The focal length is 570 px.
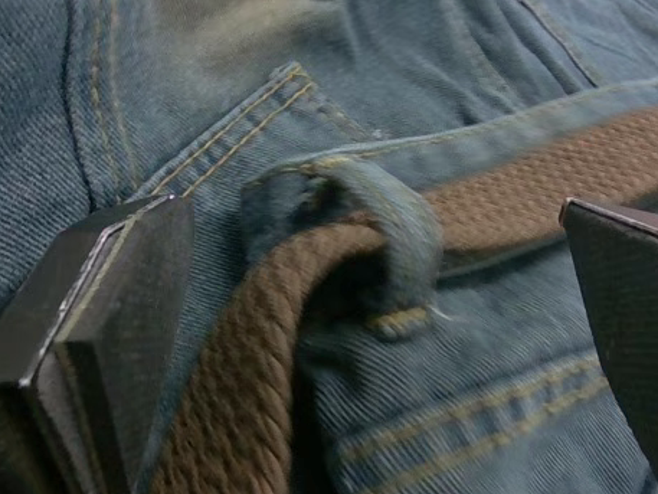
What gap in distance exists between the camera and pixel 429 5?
0.687ft

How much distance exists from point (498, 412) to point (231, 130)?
90mm

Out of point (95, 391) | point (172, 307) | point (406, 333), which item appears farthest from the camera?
point (406, 333)

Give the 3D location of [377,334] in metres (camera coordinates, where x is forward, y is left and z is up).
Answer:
(0.113, -0.010, -0.017)

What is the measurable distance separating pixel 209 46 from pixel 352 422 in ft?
0.326

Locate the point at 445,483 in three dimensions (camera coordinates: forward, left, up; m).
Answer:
(0.106, -0.021, -0.043)

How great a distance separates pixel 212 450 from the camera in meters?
0.091

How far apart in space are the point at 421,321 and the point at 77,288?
0.073 meters

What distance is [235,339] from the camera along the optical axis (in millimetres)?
96

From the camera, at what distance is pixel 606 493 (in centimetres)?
13.1

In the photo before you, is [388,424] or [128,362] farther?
[388,424]

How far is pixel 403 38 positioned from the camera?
0.198 m

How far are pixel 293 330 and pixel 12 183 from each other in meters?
0.054

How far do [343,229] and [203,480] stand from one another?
0.050 metres

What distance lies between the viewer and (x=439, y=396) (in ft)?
0.367

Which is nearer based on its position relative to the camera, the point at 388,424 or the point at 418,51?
the point at 388,424

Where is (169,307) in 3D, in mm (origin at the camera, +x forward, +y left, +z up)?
(85, 24, -9)

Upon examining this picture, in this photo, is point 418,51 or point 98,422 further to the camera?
point 418,51

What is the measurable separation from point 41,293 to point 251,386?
0.038 m

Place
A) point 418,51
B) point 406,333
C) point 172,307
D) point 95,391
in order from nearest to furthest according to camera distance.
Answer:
point 95,391 → point 172,307 → point 406,333 → point 418,51

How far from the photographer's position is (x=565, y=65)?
0.309m

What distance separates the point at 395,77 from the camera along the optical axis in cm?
18.9

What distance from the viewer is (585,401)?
0.134 m
